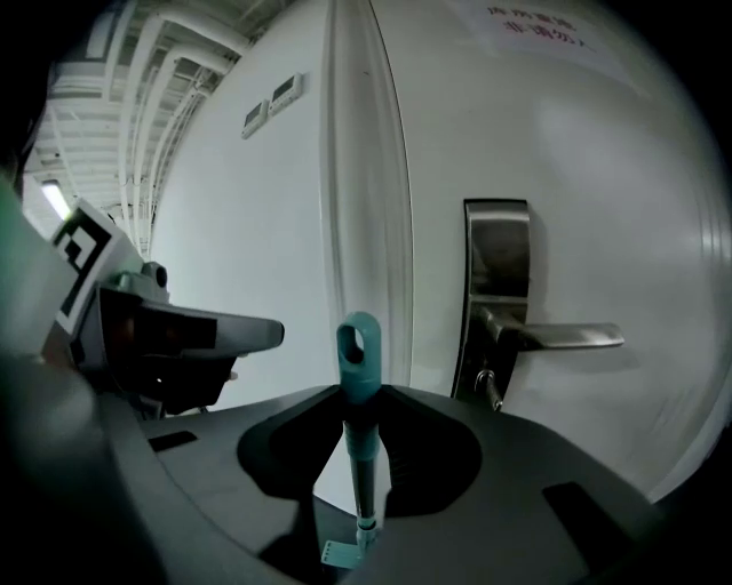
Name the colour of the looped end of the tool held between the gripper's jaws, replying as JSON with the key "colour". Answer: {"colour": "teal"}
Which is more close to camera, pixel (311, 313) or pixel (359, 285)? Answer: pixel (359, 285)
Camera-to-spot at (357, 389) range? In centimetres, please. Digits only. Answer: 9.4
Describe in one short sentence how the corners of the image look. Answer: The corners are dark, with heavy fisheye-style vignetting.
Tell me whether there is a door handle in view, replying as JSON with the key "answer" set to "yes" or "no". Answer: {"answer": "yes"}
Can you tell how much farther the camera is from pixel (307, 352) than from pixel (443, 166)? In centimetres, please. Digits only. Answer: 15.0
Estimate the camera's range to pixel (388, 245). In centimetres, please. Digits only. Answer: 20.6
